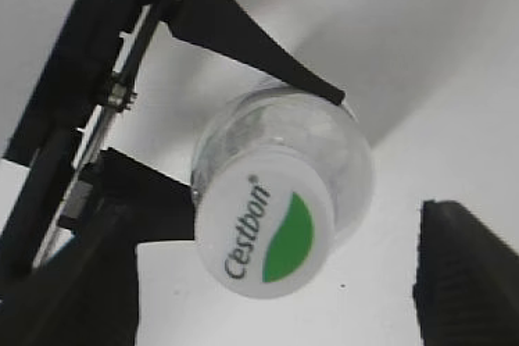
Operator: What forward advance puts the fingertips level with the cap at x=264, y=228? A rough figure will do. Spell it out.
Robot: three centimetres
